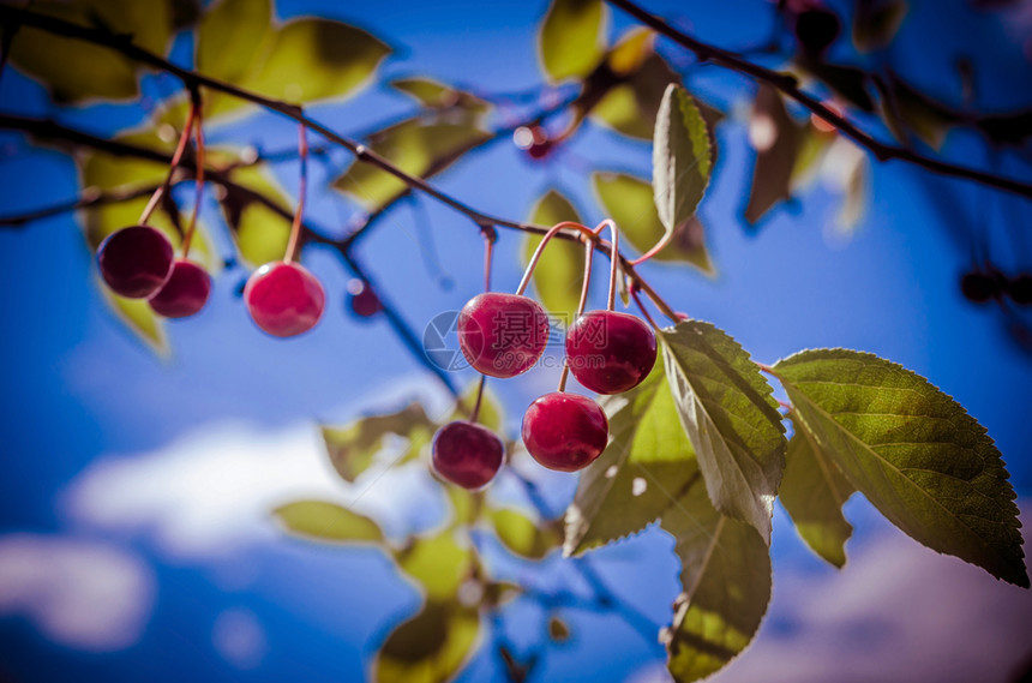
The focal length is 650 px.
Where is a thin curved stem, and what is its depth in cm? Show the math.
Location: (545, 244)
Edges: (516, 288), (576, 222)
Apparent size = √((576 - 516)² + (288 - 222)²) = 89 px
Physical size ≈ 1.4 cm
Depth = focal length · physical size / apparent size = 650 · 1.4 / 89 = 10.2 cm
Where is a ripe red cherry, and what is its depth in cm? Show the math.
Location: (502, 333)
Edges: (457, 330), (547, 335)
Apparent size = √((547 - 457)² + (335 - 330)²) = 90 px
Physical size ≈ 1.4 cm
Depth = focal length · physical size / apparent size = 650 · 1.4 / 90 = 10.1 cm
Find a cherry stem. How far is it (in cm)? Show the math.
Location: (199, 185)
Edges: (189, 255), (199, 109)
Apparent size = √((199 - 189)² + (255 - 109)²) = 146 px
Physical size ≈ 2.9 cm
Depth = focal length · physical size / apparent size = 650 · 2.9 / 146 = 12.9 cm
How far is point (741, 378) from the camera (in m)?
0.10
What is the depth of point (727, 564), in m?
0.13
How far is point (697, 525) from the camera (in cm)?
12.9
